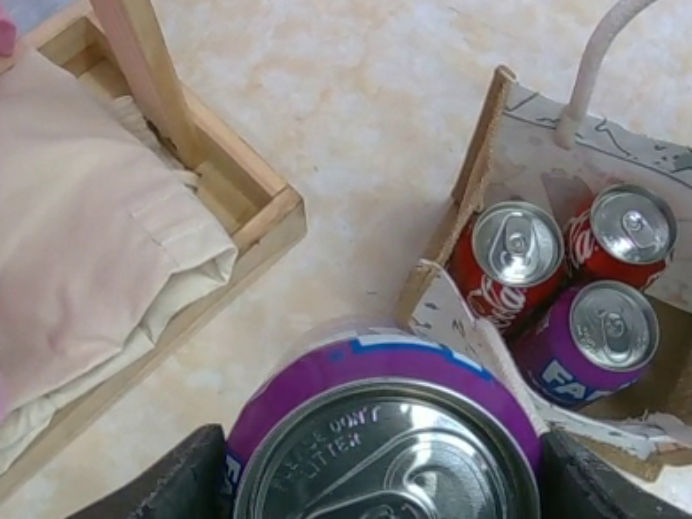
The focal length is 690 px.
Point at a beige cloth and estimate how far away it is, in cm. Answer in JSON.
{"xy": [73, 243], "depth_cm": 42.2}
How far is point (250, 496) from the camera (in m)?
0.117
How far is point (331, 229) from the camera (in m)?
0.524
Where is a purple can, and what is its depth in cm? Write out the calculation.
Pixel: (592, 348)
Edges: (552, 306), (630, 384)
Span in pixels = sqrt((630 - 552)^2 + (384 - 306)^2) = 110 px
True span ≈ 6.2 cm
Depth = focal length * true span / span in pixels = 690 * 6.2 / 110 = 38.9 cm
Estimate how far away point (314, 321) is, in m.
0.503
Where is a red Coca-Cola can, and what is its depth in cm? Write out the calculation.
Pixel: (623, 238)
Edges: (567, 228), (672, 241)
Span in pixels = sqrt((672 - 567)^2 + (241 - 228)^2) = 106 px
True span ≈ 6.1 cm
Depth = focal length * true span / span in pixels = 690 * 6.1 / 106 = 39.7 cm
